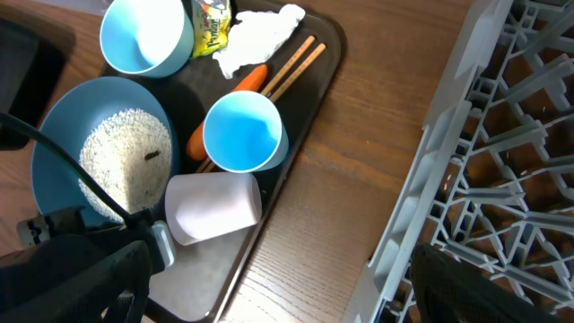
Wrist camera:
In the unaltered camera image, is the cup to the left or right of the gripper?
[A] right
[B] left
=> [B]
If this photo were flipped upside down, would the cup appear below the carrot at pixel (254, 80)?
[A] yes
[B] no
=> [B]
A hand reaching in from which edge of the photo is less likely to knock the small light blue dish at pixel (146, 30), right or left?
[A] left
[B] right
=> [B]
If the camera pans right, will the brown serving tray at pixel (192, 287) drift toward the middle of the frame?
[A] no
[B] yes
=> [A]
